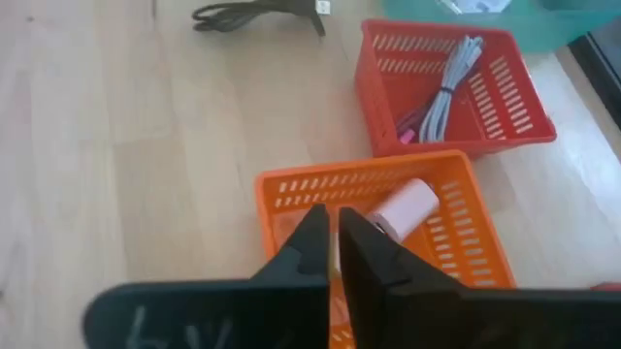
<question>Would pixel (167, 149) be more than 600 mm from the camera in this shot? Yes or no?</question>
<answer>No.</answer>
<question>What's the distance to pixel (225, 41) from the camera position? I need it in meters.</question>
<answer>0.277 m.</answer>
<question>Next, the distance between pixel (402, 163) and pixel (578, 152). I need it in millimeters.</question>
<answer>264 mm.</answer>
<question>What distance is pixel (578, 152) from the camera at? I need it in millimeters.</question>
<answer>341 mm.</answer>
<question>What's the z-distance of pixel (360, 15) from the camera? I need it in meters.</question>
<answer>0.329 m.</answer>
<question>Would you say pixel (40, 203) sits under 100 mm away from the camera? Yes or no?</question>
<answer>No.</answer>
